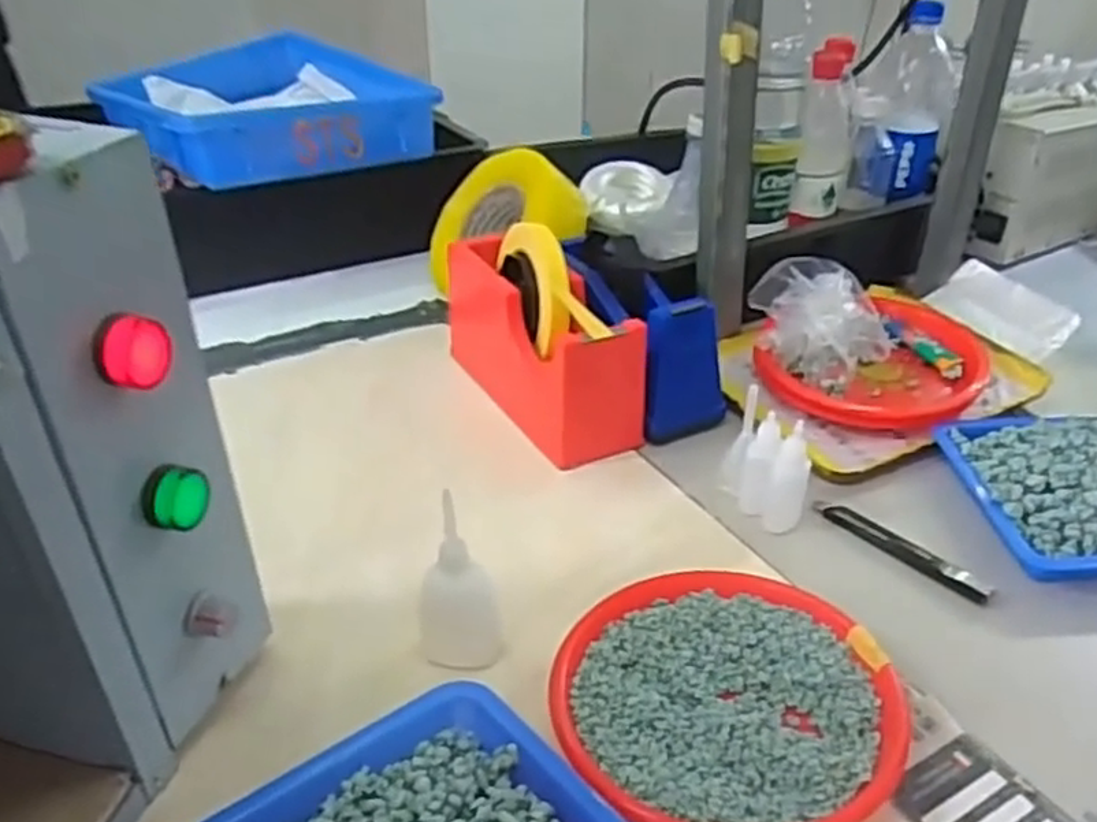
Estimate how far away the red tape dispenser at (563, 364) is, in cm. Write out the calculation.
Edges: (456, 242), (643, 443)
Physical size ≈ 21.2 cm
Apparent size = √((643 − 456)² + (443 − 242)²) = 275 px
Focal length ≈ 900 px
Distance = focal length × physical size / apparent size = 900 × 21.2 / 275 = 69.4 cm
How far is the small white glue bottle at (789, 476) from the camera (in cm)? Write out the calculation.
Edges: (801, 419), (777, 534)
Physical size ≈ 7.8 cm
Apparent size = √((801 − 777)² + (534 − 419)²) = 117 px
Distance = focal length × physical size / apparent size = 900 × 7.8 / 117 = 60.0 cm
